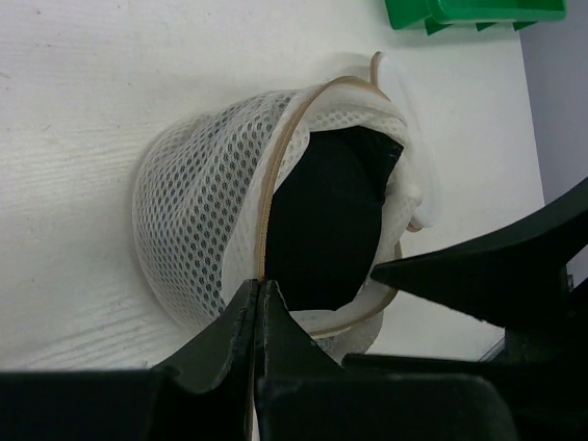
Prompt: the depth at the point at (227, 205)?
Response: Roughly 19.3 cm.

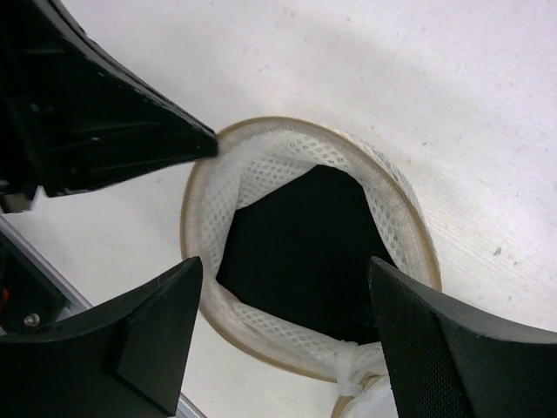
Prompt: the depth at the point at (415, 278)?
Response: Roughly 17.8 cm.

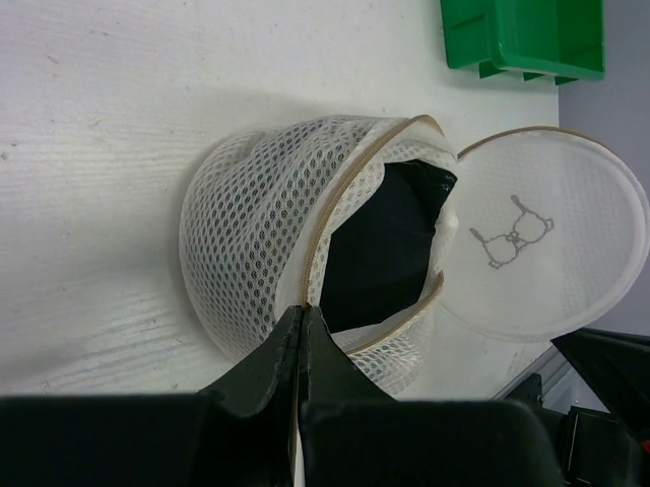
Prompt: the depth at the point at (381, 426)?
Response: Roughly 3.2 cm.

